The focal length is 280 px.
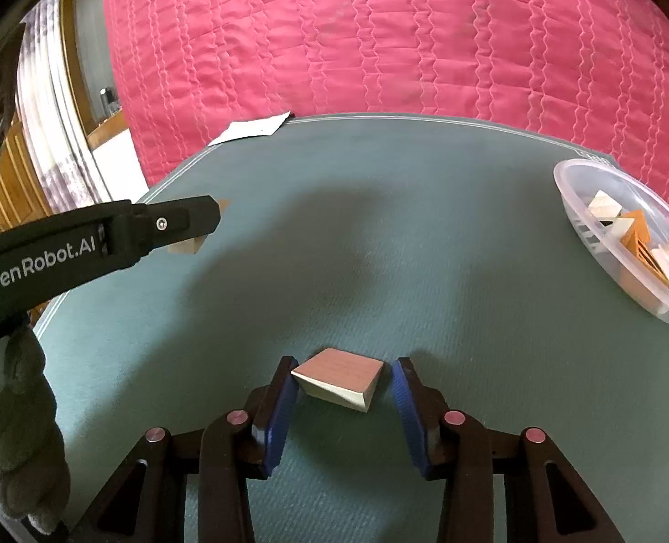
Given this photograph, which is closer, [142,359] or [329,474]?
[329,474]

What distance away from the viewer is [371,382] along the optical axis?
4.18 inches

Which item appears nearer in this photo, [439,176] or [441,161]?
[439,176]

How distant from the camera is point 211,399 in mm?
125

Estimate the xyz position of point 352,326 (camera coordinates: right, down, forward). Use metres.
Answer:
(0.010, 0.029, 0.146)

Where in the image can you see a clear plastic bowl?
[572,169]

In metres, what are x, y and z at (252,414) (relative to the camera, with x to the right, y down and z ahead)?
(-0.026, 0.044, 0.077)

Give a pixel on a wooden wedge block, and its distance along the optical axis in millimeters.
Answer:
[339, 381], 105 millimeters

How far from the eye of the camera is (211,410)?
0.394 feet

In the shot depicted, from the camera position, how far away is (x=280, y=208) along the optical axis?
24.4 centimetres

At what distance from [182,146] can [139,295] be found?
59.1cm

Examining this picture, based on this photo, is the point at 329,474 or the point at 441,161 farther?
the point at 441,161

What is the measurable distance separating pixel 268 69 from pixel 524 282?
55.7 centimetres

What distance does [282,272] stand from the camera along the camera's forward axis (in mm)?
184

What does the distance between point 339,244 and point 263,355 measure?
92 mm

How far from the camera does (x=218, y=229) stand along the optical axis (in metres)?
0.238

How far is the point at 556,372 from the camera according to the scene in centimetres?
10.3

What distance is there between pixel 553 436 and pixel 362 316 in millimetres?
119

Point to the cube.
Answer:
(193, 246)

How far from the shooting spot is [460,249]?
17.5cm
